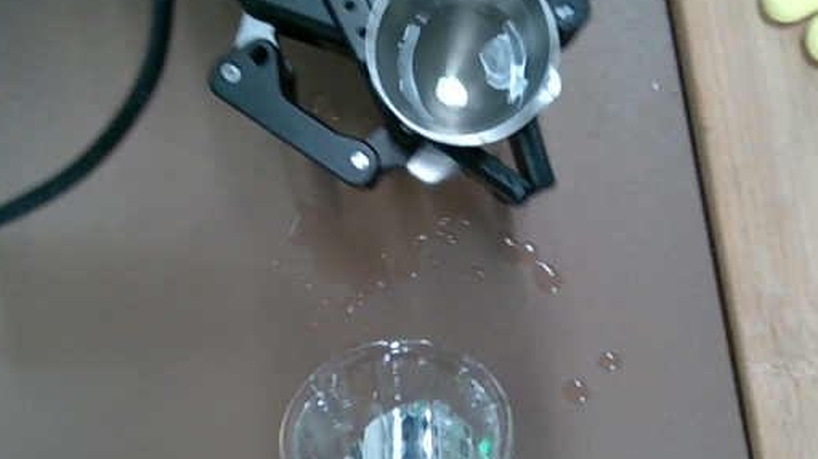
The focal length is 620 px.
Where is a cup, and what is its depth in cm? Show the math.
Location: (462, 42)
Opposite edges: (366, 46), (558, 46)
Span in pixels = 558 - 366 = 192 px
Real span ≈ 4.9 cm
Depth = focal length × real span / span in pixels = 620 × 4.9 / 192 = 15.8 cm
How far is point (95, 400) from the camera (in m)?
0.345
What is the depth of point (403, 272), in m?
0.312
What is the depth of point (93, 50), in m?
0.323
